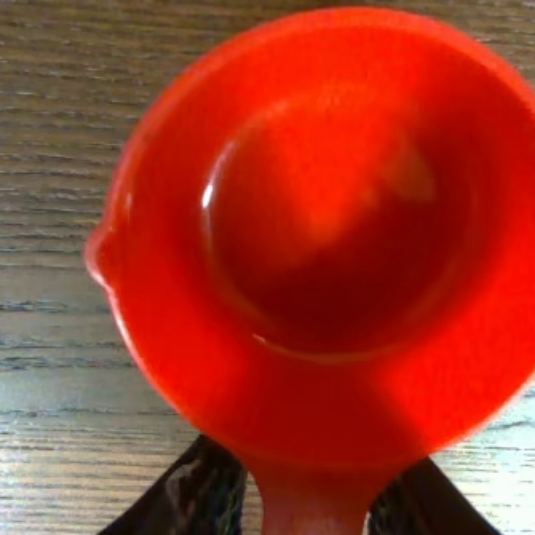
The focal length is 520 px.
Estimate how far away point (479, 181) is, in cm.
8.1
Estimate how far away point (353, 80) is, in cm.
7.6
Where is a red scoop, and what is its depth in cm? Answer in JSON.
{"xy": [336, 251], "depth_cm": 8.8}
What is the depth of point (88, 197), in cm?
8.7
